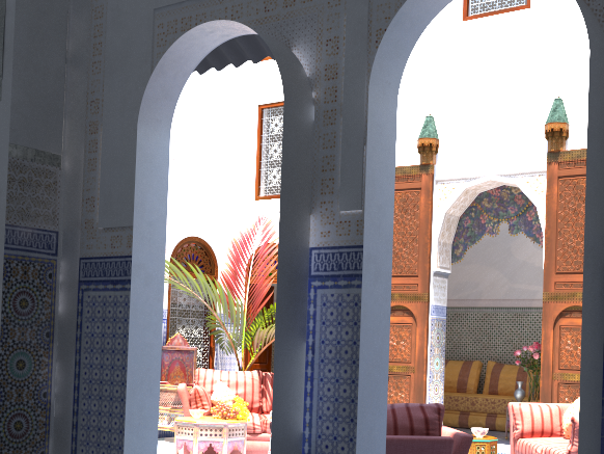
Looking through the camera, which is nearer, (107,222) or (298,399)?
(298,399)

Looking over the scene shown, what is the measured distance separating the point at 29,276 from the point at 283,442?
136 centimetres

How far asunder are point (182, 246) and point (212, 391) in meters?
1.79

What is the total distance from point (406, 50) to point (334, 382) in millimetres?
1001

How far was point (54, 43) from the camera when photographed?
146 inches

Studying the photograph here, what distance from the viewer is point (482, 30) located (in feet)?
26.0

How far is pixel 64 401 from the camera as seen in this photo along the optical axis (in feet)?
11.6

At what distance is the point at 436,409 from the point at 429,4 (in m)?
1.70

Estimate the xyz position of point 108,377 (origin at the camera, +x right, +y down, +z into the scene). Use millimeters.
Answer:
(-710, 556, 3378)

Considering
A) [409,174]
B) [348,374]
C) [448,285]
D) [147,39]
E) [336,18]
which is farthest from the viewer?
[448,285]

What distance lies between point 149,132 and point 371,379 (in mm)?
1254

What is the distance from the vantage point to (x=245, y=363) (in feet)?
30.1

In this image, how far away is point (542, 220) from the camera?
7.32 m

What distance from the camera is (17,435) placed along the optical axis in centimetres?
345

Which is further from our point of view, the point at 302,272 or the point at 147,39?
the point at 147,39

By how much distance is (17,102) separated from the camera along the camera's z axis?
3562 millimetres

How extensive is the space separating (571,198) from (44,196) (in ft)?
15.4

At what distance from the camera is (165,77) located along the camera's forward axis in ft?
10.6

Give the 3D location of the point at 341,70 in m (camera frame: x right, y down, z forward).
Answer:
(0.13, -0.48, 2.86)

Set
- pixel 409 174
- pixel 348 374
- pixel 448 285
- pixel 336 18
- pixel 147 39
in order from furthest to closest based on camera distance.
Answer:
pixel 448 285 → pixel 409 174 → pixel 147 39 → pixel 336 18 → pixel 348 374

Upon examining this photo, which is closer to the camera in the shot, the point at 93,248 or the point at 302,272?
the point at 302,272

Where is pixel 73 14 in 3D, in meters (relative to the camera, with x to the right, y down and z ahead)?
(-0.89, -0.82, 3.78)

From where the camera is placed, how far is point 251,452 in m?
7.09
